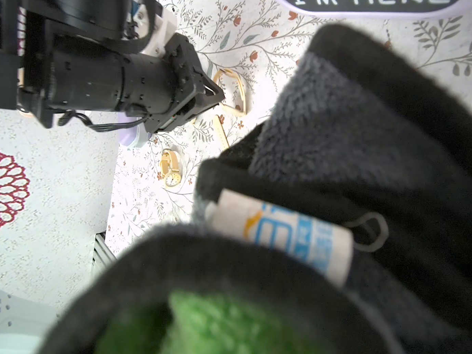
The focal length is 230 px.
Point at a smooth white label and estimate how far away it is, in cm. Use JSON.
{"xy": [315, 241], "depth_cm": 5.8}
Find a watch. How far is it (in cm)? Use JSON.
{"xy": [170, 170], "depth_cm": 43.9}
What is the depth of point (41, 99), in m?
0.160
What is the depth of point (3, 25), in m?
0.135
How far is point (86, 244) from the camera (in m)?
0.701
